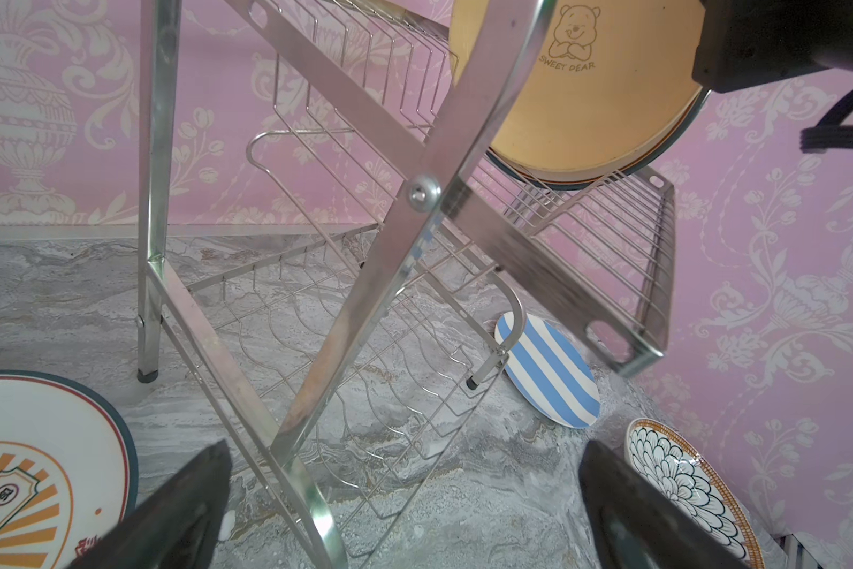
The side offset from the fingertips to the dish rack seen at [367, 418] works out to 41 millimetres left.
Moving straight along its axis, the tool tip reaches the level of the dish rack after 222 millimetres.
